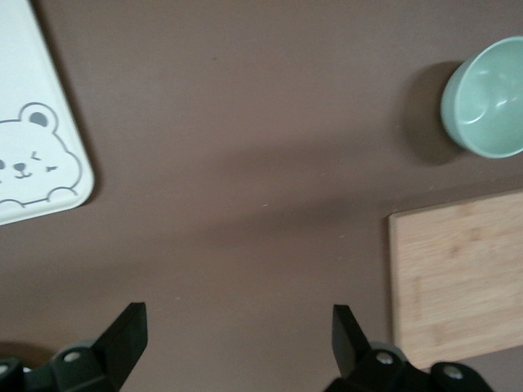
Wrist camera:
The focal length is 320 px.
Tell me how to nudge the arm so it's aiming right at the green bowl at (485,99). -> 0.272m right, then 0.150m up
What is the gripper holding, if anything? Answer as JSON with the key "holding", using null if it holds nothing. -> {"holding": null}
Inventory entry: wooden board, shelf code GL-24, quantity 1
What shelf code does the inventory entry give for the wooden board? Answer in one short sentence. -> The shelf code given for the wooden board is GL-24.
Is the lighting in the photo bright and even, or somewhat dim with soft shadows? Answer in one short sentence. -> The lighting is somewhat dim, with soft shadows on the surface.
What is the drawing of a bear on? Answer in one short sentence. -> The bear drawing is on the white flat object with rounded corners.
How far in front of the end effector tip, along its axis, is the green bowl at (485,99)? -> 0.219m
